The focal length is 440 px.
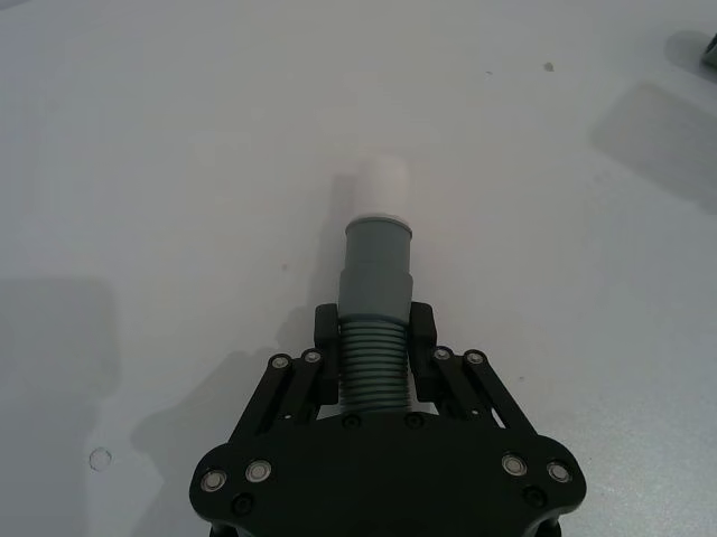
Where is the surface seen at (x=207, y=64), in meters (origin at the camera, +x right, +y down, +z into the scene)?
(-0.084, -0.116, 0.245)

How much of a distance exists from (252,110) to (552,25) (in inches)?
6.94

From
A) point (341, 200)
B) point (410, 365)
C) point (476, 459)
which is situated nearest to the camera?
point (476, 459)

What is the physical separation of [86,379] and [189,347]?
4.3 centimetres

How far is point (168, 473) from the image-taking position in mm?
165

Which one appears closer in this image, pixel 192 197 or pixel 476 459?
pixel 476 459

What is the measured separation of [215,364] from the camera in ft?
0.594

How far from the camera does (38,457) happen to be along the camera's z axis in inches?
6.64

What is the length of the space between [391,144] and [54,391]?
0.185 metres

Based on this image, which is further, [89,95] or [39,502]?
[89,95]

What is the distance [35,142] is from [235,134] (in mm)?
106

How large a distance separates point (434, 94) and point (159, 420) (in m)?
0.202

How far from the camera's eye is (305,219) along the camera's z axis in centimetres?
20.6

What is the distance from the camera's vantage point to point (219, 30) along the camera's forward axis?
0.836 feet

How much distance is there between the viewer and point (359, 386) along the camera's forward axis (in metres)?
0.149

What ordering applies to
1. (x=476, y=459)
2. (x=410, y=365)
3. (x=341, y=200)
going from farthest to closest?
(x=341, y=200) → (x=410, y=365) → (x=476, y=459)

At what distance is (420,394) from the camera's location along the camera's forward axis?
0.149 m

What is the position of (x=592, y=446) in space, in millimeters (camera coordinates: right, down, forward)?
(88, 67, 164)

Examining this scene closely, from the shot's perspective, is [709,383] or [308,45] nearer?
[709,383]

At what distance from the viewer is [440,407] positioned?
14.9 centimetres

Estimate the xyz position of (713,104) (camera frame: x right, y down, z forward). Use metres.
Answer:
(0.183, -0.085, 0.225)

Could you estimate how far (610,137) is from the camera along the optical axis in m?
0.219

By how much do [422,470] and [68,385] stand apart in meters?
0.155
